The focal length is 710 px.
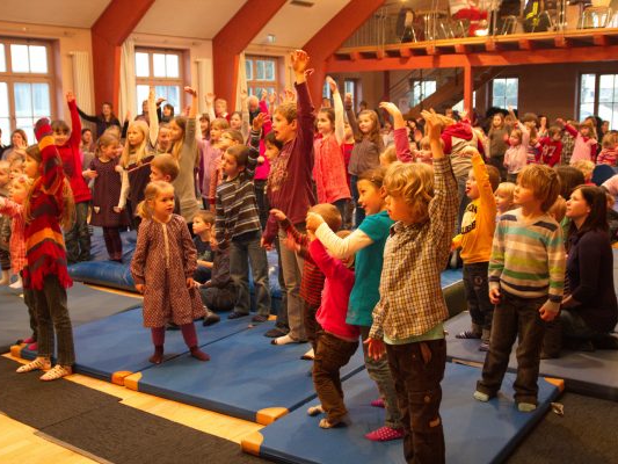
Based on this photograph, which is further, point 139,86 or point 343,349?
point 139,86

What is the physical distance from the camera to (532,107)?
2047 cm

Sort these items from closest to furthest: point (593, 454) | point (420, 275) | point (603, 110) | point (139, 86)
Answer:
1. point (420, 275)
2. point (593, 454)
3. point (139, 86)
4. point (603, 110)

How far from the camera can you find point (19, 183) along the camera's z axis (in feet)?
15.2

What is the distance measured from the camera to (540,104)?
2034 cm

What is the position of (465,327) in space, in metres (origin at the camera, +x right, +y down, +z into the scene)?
(1.07, 0.66, 4.87)

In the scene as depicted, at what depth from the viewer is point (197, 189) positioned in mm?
8303

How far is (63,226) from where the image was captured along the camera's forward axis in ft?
14.6

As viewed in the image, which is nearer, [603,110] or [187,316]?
[187,316]

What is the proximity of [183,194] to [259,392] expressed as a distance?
2807 mm

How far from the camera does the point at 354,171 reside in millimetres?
7386

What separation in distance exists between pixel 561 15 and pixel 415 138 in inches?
208

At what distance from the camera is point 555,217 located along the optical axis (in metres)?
4.32

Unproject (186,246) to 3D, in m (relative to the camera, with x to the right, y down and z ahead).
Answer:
(-0.79, 0.09, 4.52)

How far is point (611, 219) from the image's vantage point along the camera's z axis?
7714mm

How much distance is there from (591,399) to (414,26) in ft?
46.7

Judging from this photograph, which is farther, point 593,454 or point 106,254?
point 106,254

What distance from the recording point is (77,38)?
1351 centimetres

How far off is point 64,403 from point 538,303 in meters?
2.67

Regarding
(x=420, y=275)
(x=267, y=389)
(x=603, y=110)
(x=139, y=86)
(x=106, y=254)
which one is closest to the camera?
(x=420, y=275)

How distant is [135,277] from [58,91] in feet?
33.7

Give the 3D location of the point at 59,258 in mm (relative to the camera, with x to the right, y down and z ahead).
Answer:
(-1528, 160, 4323)

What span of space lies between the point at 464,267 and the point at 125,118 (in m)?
9.44
